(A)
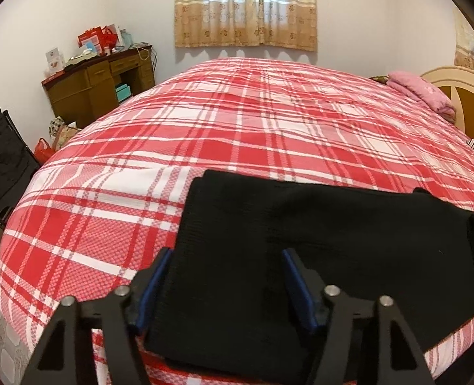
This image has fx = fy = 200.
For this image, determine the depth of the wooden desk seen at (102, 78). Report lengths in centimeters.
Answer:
112.6
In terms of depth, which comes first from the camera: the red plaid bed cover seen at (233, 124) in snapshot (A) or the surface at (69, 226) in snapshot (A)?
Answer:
surface at (69, 226) in snapshot (A)
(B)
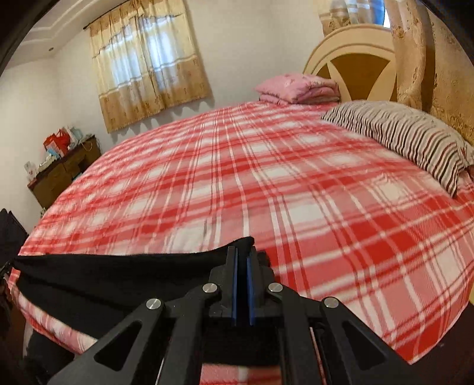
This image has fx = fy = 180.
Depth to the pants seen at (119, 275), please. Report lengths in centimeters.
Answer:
15.4
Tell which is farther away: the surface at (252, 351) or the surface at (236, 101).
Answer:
surface at (236, 101)
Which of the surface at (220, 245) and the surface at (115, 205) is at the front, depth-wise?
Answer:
surface at (220, 245)
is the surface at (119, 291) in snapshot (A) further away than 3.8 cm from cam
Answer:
Yes
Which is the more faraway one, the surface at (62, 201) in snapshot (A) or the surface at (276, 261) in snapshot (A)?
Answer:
surface at (62, 201) in snapshot (A)
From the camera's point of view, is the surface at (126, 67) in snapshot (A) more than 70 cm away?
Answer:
Yes
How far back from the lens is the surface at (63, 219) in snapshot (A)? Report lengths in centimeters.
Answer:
12.0
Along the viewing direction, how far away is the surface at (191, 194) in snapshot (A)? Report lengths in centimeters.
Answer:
13.1
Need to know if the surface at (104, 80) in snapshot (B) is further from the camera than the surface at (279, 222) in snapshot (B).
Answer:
Yes
